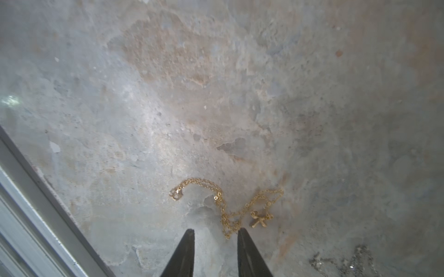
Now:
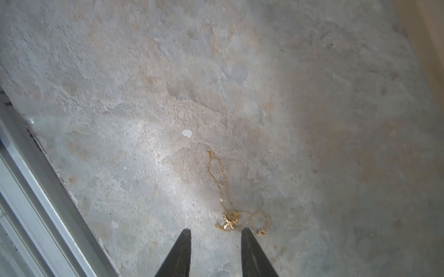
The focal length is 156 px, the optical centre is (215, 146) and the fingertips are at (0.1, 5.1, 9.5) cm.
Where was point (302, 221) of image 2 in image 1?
[315, 136]
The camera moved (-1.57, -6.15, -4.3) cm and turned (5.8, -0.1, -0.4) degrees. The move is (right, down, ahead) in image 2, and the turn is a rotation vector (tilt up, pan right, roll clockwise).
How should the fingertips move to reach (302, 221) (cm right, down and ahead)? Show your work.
Same point in image 1: (315, 136)
Lens distortion: small
Corrected for the turn = (315, 136) rotated by (-5.8, 0.1, 0.4) degrees = (315, 153)
Disparity in y = 153 - 221 = -68 px
Pixels from centre = 153 - 146 = 7 px
Depth = (focal length × move down - pixels from centre × move ahead) / disparity = (156 × (-6.15) - 7 × (-4.3)) / (-68) = (-959.4 - (-30.1)) / (-68) = -929.3 / (-68) = 13.7 cm
Right of the camera ≈ 7.7 cm
Down from the camera ≈ 6.2 cm
From the fingertips = (right, down, depth) - fingertips = (7.7, 6.2, 13.7) - (0.1, 5.1, 9.5) = (7.6, 1.1, 4.2) cm
If I closed now, would that point be between the fingertips? no
